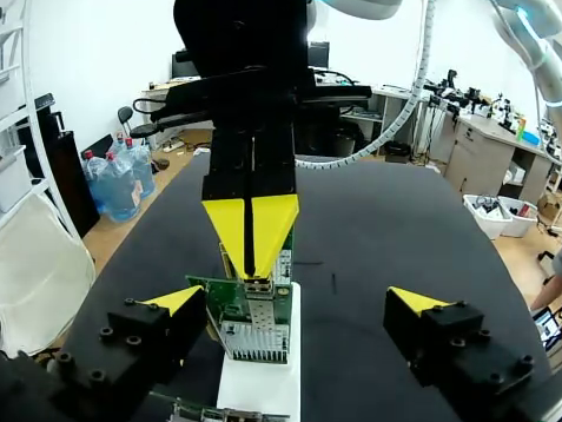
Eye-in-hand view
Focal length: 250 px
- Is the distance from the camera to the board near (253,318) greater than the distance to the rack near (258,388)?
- No
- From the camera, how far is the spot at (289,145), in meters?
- That's 0.126 meters.
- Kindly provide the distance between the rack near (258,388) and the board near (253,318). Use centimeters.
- Looks like 10.6 centimeters.
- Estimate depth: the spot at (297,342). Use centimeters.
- Its depth is about 24.2 centimeters.
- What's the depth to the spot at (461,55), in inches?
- The depth is 75.1 inches.
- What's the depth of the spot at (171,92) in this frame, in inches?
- Close to 5.3 inches.
